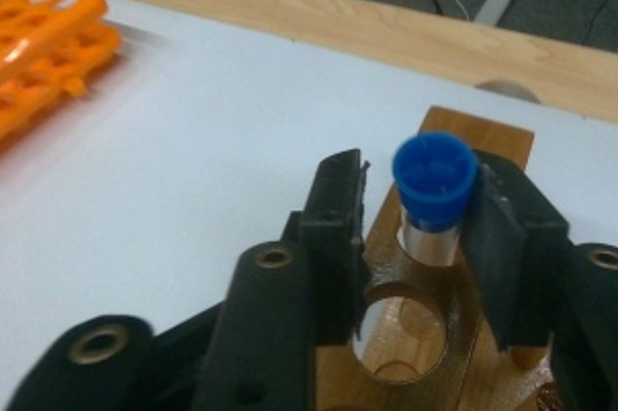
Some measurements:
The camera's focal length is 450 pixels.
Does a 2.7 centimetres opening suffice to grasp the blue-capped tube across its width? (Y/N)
Y
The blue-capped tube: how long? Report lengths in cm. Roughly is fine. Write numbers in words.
Three centimetres
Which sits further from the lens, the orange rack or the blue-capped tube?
The orange rack
